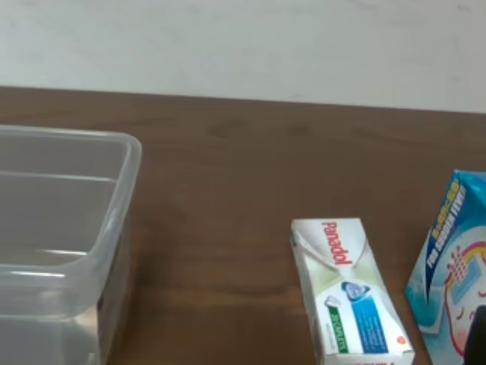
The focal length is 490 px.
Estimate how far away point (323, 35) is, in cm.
57.6
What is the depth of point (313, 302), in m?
0.299
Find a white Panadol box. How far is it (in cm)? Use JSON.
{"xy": [364, 347], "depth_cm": 27.0}
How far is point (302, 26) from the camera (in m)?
0.571
